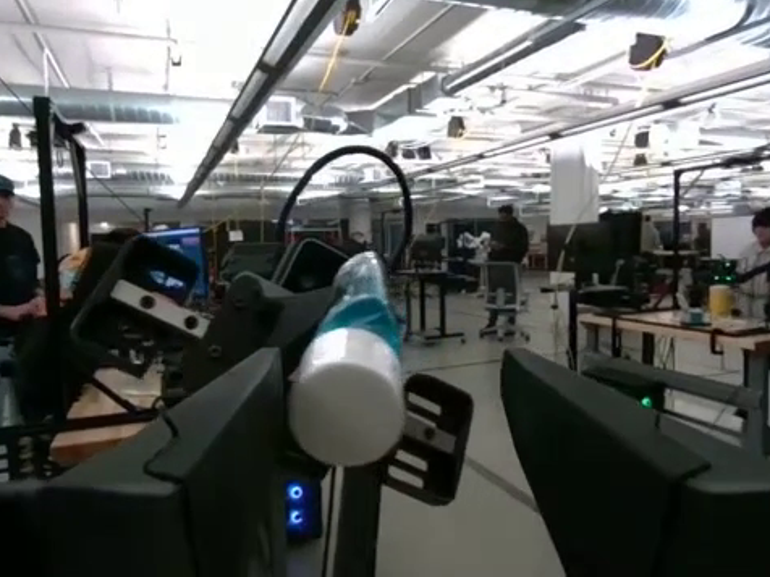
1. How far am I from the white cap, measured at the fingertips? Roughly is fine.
~16 mm
